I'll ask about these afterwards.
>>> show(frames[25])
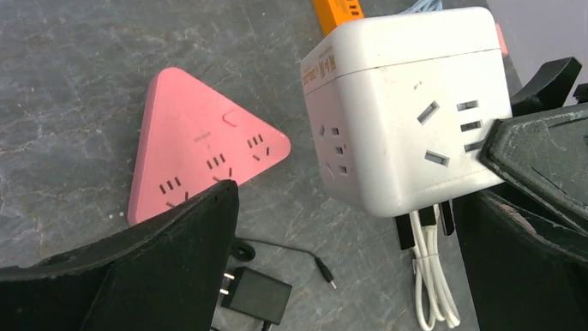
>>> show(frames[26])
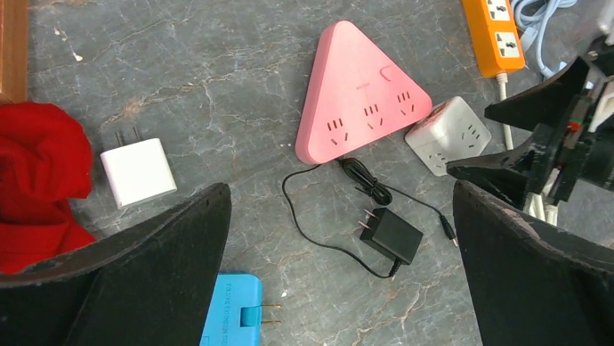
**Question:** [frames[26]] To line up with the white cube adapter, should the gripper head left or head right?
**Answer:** Right.

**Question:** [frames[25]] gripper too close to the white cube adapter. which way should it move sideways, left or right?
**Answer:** Left.

